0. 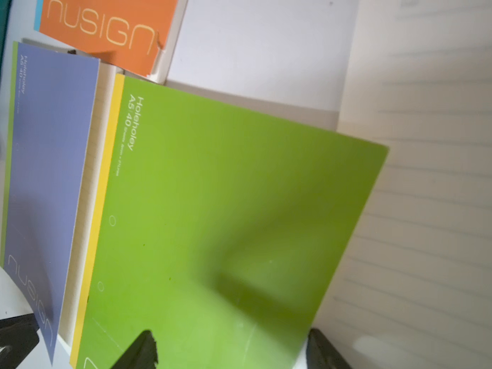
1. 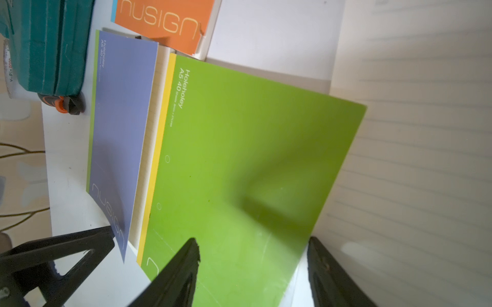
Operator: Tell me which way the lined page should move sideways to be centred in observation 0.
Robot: left
